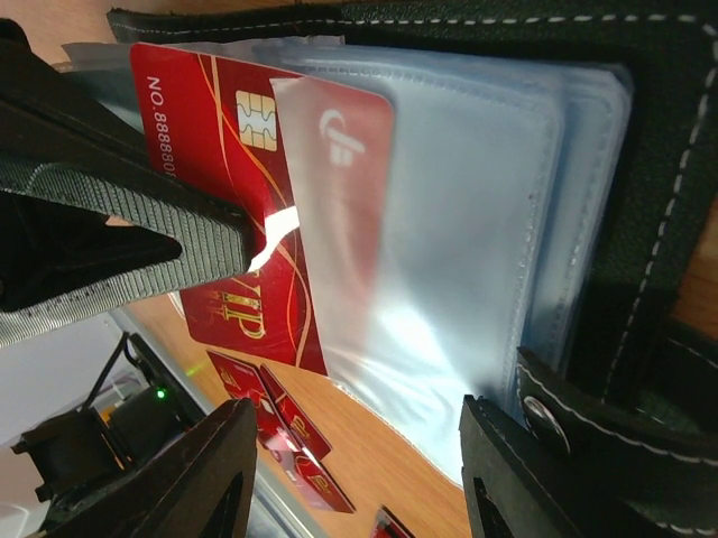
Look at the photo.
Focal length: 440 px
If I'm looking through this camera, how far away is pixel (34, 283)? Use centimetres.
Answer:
The estimated depth of pixel (34, 283) from the camera is 11.2 centimetres.
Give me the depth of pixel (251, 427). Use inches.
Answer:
Relative to the camera, pixel (251, 427) sits at a depth of 3.9 inches.
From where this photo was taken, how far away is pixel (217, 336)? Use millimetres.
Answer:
Along the camera's viewing axis, pixel (217, 336) is 129 millimetres out.
